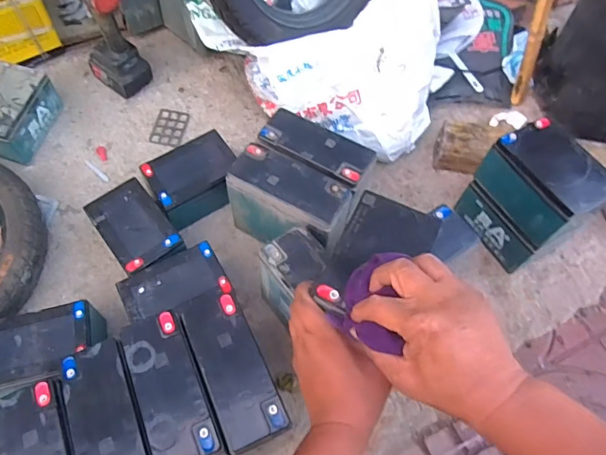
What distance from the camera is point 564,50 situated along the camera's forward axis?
0.91 m

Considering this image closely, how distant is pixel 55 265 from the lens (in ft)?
2.50

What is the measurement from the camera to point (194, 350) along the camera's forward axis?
545 mm

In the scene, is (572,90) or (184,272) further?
(572,90)

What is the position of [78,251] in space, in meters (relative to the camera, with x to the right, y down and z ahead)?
(-0.398, 0.043, 0.779)

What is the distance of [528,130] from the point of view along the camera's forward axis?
710mm

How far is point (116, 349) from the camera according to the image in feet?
1.76

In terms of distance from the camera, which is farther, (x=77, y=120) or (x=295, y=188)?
(x=77, y=120)

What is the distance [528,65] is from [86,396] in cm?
96.1

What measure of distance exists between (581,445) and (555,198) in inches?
16.07

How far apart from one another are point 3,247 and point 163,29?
0.60 meters

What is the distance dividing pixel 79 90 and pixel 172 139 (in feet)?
0.79

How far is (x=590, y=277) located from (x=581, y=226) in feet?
0.29

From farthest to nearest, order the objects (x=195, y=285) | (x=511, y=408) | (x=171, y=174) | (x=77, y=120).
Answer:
(x=77, y=120) → (x=171, y=174) → (x=195, y=285) → (x=511, y=408)

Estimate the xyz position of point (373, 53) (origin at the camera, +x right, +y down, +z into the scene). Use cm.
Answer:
(11.8, -29.8, 79.7)

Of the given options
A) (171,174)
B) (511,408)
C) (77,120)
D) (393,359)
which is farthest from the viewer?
(77,120)

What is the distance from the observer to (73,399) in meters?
0.51

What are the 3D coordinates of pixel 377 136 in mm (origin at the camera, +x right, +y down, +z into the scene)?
(131, -164, 843)

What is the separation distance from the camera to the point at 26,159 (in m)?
0.82

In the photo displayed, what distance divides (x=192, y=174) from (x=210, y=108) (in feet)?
0.78

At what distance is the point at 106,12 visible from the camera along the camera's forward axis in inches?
29.47

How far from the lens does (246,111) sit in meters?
0.94
